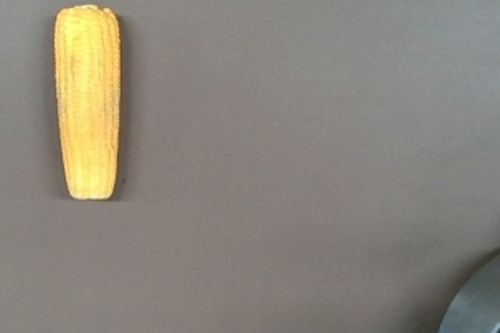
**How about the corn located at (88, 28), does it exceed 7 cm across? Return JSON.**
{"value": false}

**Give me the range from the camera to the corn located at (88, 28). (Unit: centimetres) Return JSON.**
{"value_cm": 49.1}

